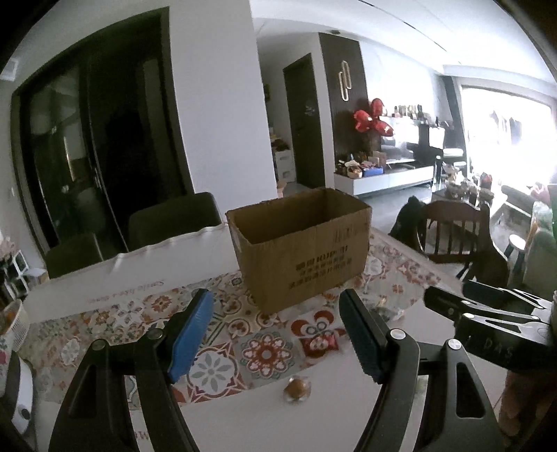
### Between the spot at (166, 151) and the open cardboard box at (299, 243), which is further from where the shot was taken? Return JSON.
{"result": "spot at (166, 151)"}

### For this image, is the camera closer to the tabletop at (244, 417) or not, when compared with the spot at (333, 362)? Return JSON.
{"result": true}

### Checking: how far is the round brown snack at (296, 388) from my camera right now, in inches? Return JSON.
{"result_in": 8.7}

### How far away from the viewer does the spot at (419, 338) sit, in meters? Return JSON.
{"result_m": 0.255}

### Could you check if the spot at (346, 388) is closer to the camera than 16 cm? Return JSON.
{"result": false}

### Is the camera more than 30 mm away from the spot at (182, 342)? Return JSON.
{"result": true}

